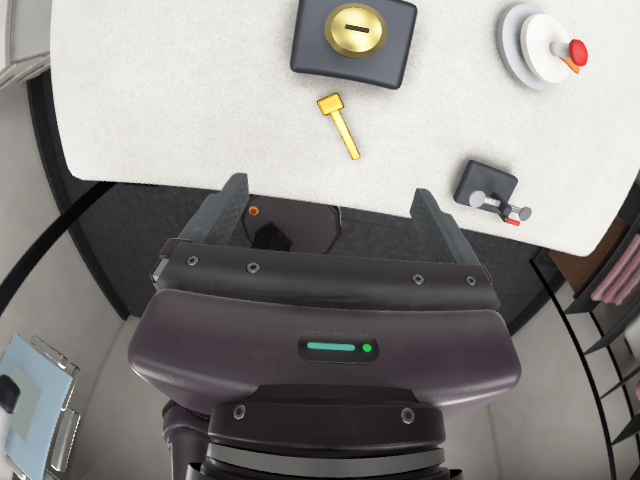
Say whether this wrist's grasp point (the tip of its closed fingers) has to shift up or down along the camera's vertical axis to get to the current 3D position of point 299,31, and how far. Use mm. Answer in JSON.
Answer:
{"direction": "up", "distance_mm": 240}

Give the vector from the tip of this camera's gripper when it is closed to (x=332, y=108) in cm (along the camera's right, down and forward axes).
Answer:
(1.2, -17.3, 19.3)

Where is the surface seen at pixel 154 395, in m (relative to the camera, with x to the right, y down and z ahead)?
(-1.837, 1.726, 1.972)

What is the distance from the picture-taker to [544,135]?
333 mm

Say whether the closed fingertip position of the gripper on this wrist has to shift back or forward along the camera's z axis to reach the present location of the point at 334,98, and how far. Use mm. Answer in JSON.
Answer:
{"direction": "forward", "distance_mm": 182}

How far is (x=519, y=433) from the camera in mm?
1582

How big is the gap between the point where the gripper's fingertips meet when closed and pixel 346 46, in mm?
210

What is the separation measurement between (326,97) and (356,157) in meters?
0.114

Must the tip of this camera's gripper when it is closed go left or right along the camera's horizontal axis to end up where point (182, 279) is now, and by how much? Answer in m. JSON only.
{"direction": "left", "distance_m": 0.049}

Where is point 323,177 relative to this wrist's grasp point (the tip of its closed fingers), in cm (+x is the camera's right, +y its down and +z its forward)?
(-0.1, -8.1, 28.2)

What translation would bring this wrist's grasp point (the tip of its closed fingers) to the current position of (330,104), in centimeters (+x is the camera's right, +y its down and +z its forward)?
(0.9, -17.8, 18.9)

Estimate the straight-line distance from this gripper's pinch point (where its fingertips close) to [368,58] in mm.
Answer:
241

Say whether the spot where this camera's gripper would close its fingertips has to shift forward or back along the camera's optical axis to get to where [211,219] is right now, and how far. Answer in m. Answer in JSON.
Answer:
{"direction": "back", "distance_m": 0.049}

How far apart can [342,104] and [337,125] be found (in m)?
0.036

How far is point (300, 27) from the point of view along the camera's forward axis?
9.56 inches

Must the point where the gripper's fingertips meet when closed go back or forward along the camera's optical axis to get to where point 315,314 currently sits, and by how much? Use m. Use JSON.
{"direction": "back", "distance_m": 0.100}

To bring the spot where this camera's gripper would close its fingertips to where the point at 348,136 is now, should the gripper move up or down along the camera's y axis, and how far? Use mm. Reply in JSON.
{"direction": "up", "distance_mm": 137}

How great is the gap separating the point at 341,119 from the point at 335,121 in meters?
0.010

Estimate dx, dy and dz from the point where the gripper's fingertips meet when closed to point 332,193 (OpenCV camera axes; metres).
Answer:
(0.016, -0.056, 0.305)

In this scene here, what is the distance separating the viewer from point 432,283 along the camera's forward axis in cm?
7.2
